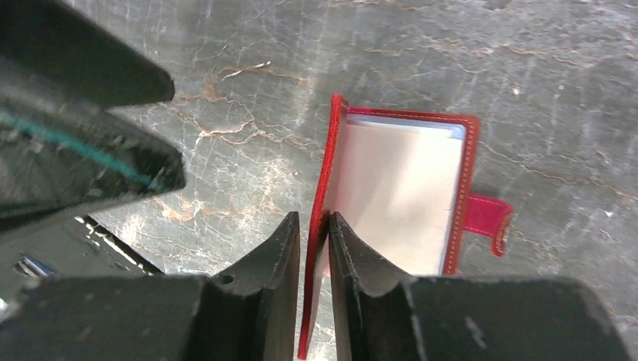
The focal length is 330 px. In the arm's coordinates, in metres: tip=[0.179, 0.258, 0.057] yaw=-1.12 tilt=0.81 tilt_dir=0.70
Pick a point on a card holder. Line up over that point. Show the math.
Card holder: pixel (399, 188)
Spot straight below the gripper: (332, 202)
Error right in the picture ≈ 0.038 m
Error up in the picture ≈ 0.009 m
Picture right, in the arm's axes = (cos(yaw), sin(yaw)) = (cos(-1.12), sin(-1.12)) = (0.436, -0.900)
Picture up, in the arm's axes = (-sin(yaw), cos(yaw)) = (0.900, 0.436)
Move = error right × picture right + error up × picture up = 0.038 × (0.436, -0.900) + 0.009 × (0.900, 0.436) = (0.025, -0.030) m
New position = tip + move = (0.179, 0.258) + (0.025, -0.030) = (0.204, 0.228) m
Length of the move = √(0.025² + (-0.030)²) = 0.039 m
Lined up before the move (within 0.02 m)? 0.039 ≥ 0.02, so no
